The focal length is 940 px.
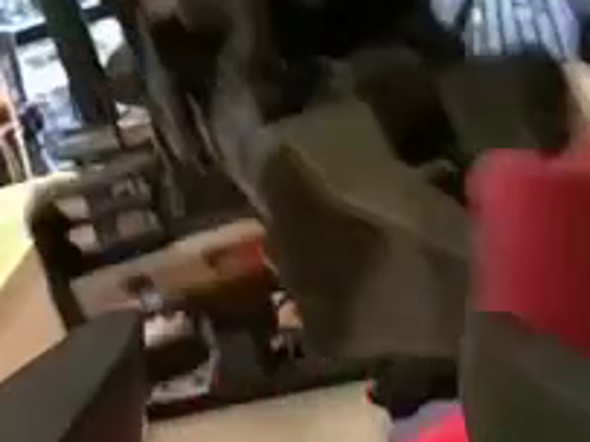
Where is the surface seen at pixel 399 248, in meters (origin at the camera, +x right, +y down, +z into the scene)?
(0.021, 0.006, 0.202)

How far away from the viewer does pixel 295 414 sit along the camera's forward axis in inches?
29.23

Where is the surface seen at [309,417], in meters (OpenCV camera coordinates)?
(0.009, 0.150, 0.734)

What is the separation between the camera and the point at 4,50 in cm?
321.4

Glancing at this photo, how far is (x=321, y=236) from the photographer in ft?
0.698

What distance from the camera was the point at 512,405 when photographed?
9.2cm

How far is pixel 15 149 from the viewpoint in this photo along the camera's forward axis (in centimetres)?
242.9

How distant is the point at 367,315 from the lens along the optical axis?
0.705ft

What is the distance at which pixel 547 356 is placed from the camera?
9.1 cm

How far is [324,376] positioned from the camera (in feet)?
2.495

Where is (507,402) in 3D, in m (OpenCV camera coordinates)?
(0.020, 0.017, 0.093)

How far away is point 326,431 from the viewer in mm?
707
